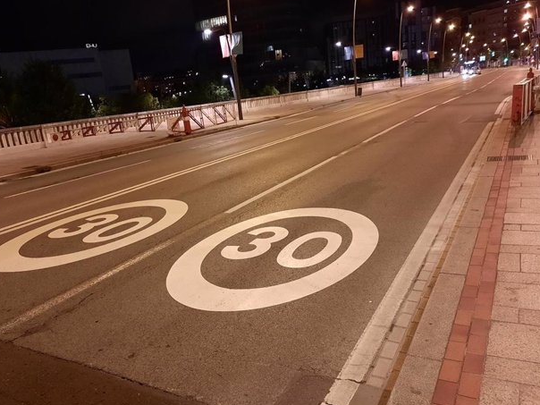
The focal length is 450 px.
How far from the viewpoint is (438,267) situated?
504 centimetres

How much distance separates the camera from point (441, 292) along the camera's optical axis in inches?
174

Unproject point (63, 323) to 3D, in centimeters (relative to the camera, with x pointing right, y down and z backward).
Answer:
(-205, 119, -445)

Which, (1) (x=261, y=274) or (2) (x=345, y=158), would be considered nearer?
(1) (x=261, y=274)

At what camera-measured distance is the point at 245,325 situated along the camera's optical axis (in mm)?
4193

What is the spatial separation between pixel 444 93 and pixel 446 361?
38222mm

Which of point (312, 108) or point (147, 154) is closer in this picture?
point (147, 154)

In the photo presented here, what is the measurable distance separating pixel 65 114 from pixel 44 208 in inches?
1146

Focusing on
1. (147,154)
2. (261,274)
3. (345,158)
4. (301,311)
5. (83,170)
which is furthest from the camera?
(147,154)

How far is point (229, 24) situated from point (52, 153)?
46.3 feet

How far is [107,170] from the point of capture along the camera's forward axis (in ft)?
45.1

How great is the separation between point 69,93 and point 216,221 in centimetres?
3314

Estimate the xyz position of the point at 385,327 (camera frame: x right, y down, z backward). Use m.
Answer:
(1.03, 1.11, -4.00)

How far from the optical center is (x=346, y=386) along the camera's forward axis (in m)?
3.29

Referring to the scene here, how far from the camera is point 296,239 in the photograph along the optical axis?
6194mm

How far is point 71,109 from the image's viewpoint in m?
35.4

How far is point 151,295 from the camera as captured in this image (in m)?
4.90

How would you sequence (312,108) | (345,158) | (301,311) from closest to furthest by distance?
(301,311), (345,158), (312,108)

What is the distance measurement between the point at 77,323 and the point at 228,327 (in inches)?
60.4

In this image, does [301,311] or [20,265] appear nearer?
[301,311]

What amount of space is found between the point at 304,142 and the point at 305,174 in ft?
18.7

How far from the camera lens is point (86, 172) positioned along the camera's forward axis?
45.5 ft

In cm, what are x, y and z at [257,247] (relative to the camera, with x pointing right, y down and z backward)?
(-16, 60, -602)
